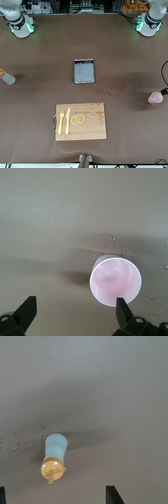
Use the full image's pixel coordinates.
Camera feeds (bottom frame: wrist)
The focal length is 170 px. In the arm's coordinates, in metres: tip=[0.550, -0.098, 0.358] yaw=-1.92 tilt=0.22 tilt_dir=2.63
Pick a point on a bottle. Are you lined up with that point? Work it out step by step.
Bottle: at (54, 460)
Going straight down, the gripper lands at: (66, 406)
Error right in the picture ≈ -0.025 m
Error up in the picture ≈ -0.092 m
Picture right, in the arm's axes = (cos(yaw), sin(yaw)) = (cos(-1.92), sin(-1.92)) = (-0.342, -0.940)
Picture up, in the arm's axes = (-sin(yaw), cos(yaw)) = (0.940, -0.342)
Move = error right * picture right + error up * picture up = -0.025 * (-0.342, -0.940) + (-0.092) * (0.940, -0.342) = (-0.078, 0.055) m
Goal = tip + move = (0.550, -0.098) + (-0.078, 0.055) = (0.472, -0.043) m
Length of the move = sqrt((-0.078)^2 + 0.055^2) = 0.095 m
Lined up (within 0.02 m)? 0.095 >= 0.02, so no
